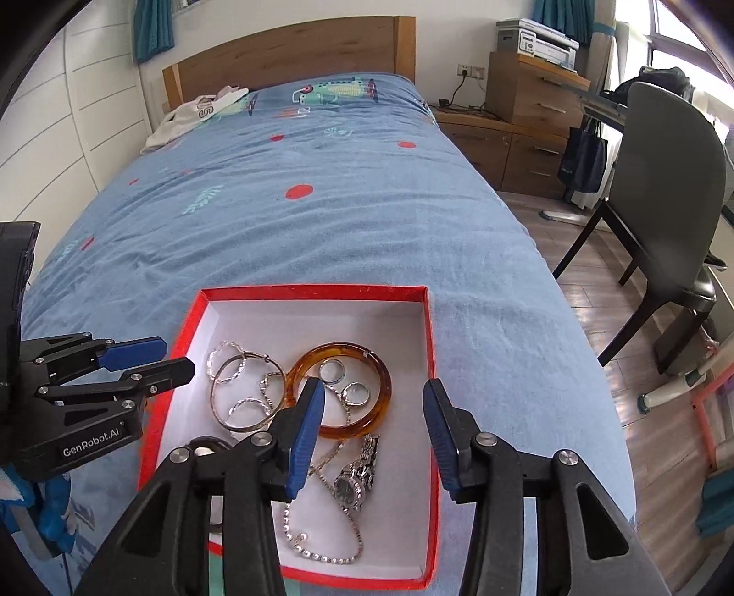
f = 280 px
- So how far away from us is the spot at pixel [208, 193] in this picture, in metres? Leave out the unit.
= 0.435
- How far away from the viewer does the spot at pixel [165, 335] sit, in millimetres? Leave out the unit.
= 236
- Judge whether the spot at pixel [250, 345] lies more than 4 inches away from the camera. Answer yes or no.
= Yes.
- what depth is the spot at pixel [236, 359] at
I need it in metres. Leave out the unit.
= 0.223
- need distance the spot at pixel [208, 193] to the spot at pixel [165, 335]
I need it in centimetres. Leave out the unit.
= 33.4
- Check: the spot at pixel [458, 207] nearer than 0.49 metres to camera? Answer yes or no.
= Yes.
